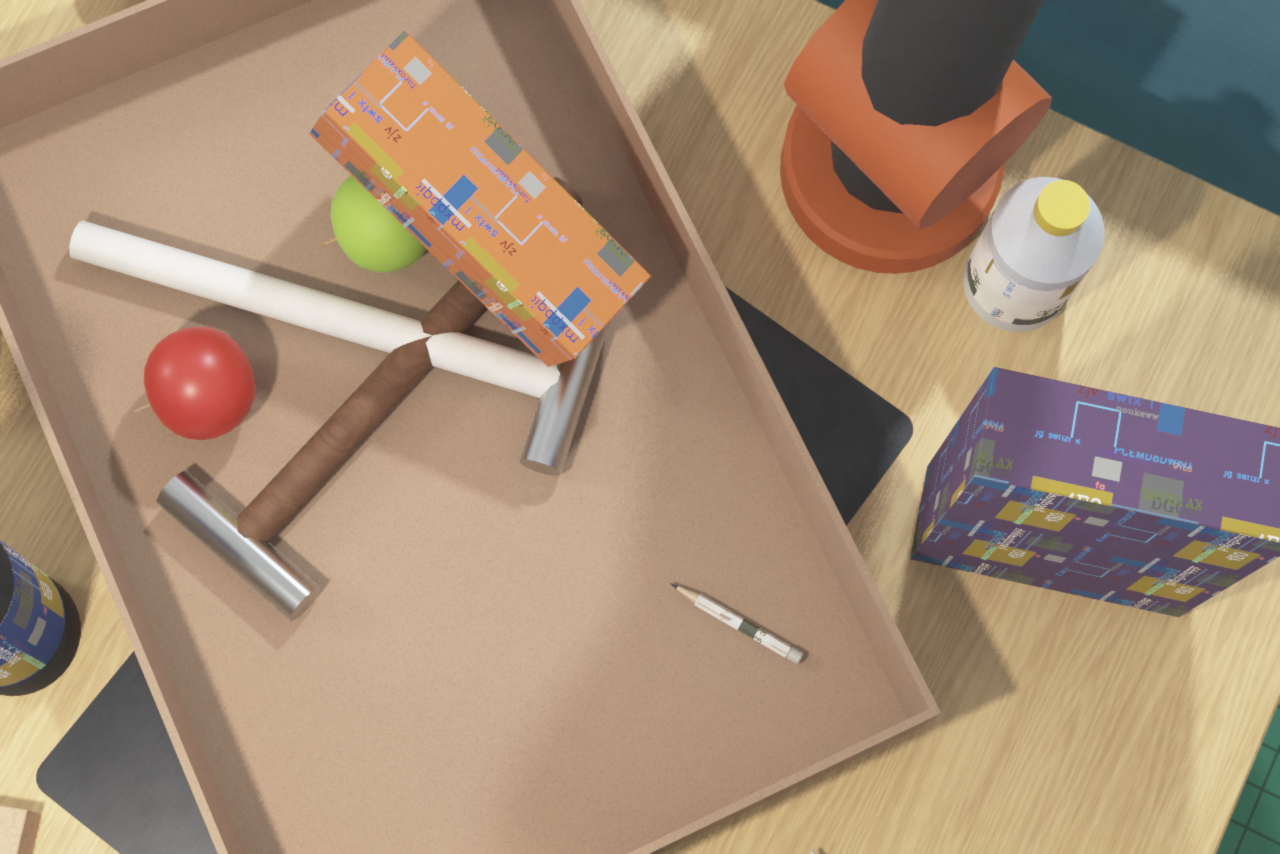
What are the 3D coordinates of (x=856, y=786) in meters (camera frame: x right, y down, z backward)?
(0.130, 0.215, -1.222)

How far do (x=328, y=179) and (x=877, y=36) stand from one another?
1.268 feet

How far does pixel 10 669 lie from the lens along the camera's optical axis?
1.15 meters

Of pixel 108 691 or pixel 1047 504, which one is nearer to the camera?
pixel 1047 504

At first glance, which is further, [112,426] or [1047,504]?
[112,426]

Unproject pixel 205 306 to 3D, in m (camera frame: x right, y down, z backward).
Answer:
(-0.274, -0.076, -1.286)

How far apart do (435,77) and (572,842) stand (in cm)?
45.5

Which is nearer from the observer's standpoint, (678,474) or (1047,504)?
(1047,504)

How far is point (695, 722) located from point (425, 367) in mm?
273

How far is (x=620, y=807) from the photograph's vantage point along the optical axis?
1212mm

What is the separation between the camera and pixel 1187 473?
1053 millimetres

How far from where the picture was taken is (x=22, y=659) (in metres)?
1.15

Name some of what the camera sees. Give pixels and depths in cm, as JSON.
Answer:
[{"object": "pencil", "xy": [742, 625], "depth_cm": 123.5}, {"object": "hammer", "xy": [362, 329], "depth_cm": 126.0}]

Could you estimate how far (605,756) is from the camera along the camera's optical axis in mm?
1220

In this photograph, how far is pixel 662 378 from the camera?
1282 mm

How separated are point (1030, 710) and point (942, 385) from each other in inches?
8.27

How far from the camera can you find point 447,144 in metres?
1.17

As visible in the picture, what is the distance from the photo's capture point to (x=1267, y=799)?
205.7cm
